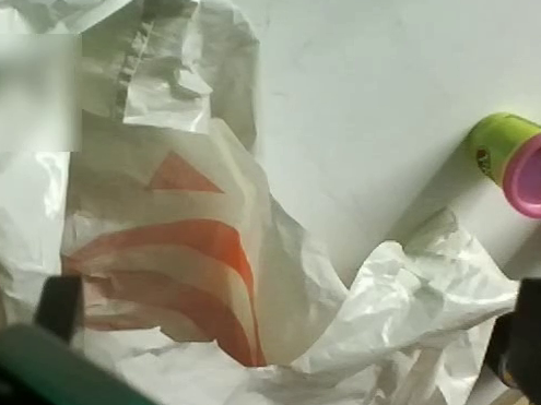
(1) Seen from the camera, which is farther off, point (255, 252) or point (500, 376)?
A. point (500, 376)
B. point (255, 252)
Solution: A
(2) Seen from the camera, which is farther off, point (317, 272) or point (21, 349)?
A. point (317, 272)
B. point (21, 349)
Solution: A
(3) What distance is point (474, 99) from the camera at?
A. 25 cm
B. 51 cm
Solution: B
